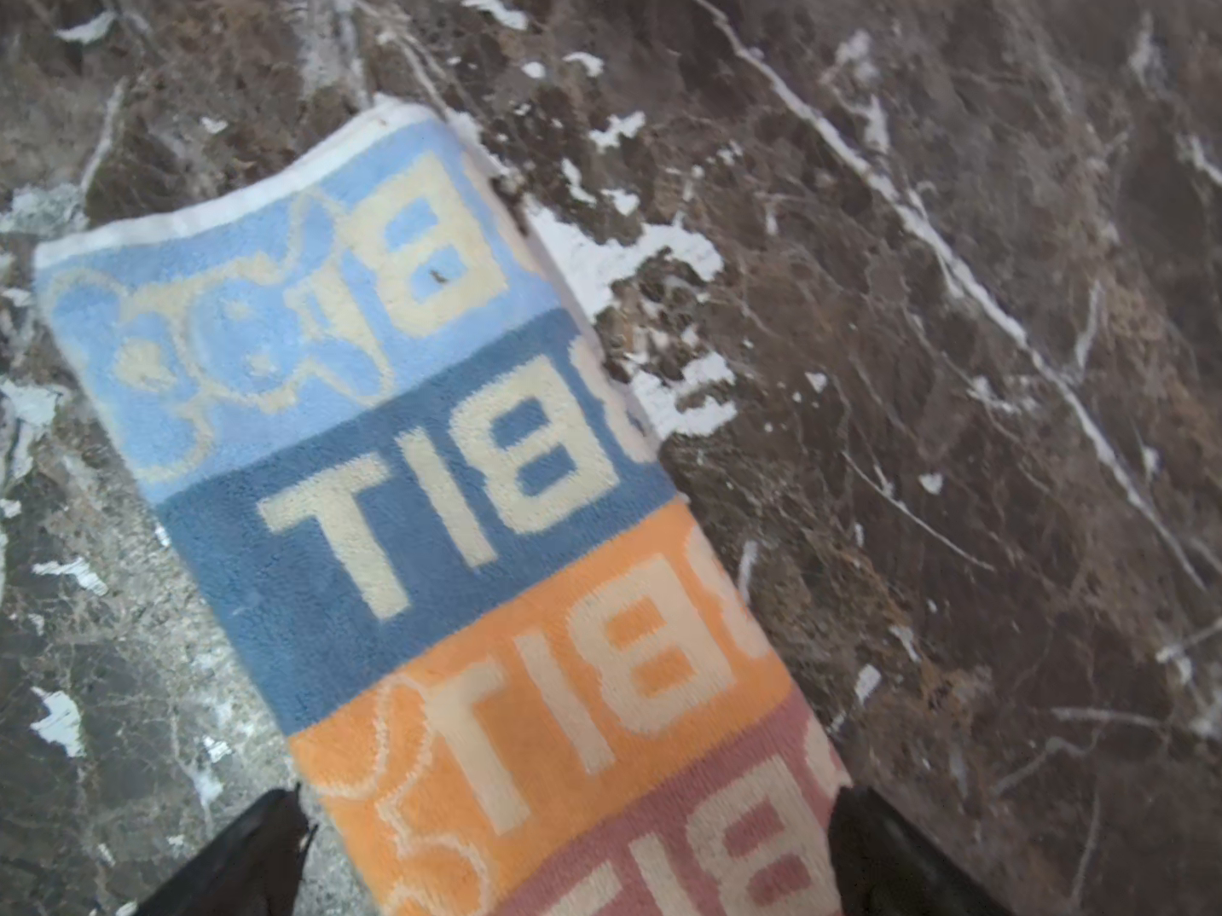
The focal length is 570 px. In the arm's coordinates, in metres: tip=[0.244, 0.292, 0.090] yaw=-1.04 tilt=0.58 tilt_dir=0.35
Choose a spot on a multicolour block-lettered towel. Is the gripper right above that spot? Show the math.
Multicolour block-lettered towel: pixel (458, 511)
Spot straight below the gripper: (530, 716)
Error right in the picture ≈ -0.020 m
Error up in the picture ≈ 0.052 m
Picture right, in the arm's axes = (cos(yaw), sin(yaw)) = (cos(-1.04), sin(-1.04)) = (0.506, -0.862)
Picture up, in the arm's axes = (-sin(yaw), cos(yaw)) = (0.862, 0.506)
Move = error right × picture right + error up × picture up = -0.020 × (0.506, -0.862) + 0.052 × (0.862, 0.506) = (0.035, 0.044) m
New position = tip + move = (0.244, 0.292) + (0.035, 0.044) = (0.279, 0.336) m
Length of the move = √(0.035² + 0.044²) = 0.056 m
Lined up (within 0.02 m)? 0.056 ≥ 0.02, so no
